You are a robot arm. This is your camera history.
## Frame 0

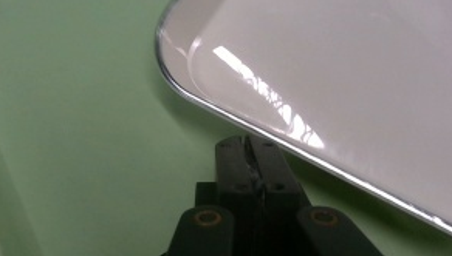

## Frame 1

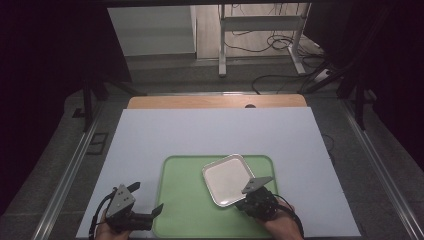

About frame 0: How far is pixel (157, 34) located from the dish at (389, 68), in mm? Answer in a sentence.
It comes to 101 millimeters.
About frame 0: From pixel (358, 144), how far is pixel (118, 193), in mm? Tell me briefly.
94 millimeters or so.
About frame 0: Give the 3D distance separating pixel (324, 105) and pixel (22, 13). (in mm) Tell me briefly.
Best guess: 160 millimeters.
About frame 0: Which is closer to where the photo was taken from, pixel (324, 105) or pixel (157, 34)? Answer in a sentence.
Pixel (324, 105) is closer.
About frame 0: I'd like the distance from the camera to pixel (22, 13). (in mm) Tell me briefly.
175 millimeters, roughly.
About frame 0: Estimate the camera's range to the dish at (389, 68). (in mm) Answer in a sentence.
It's roughly 134 millimeters from the lens.
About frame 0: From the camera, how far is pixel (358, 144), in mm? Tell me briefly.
Maybe 125 millimeters.
